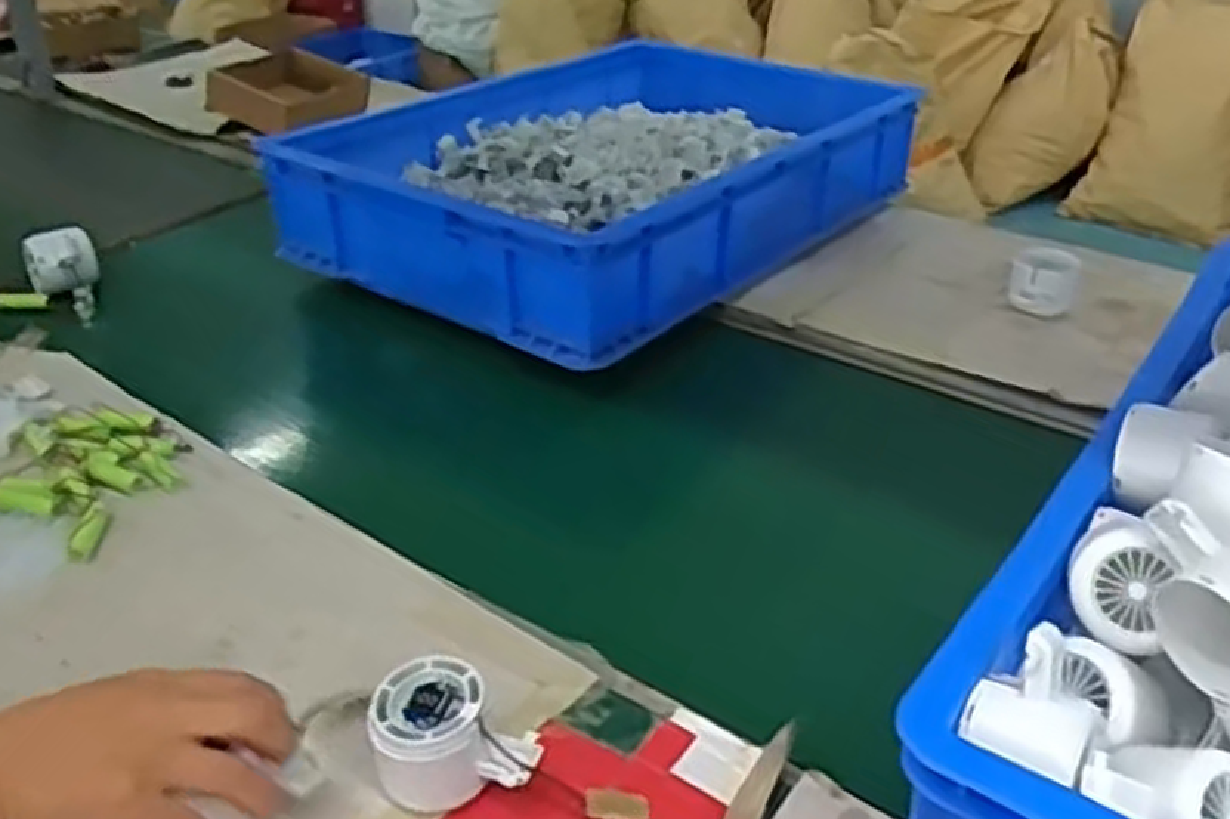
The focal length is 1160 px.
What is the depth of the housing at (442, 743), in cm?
57.4
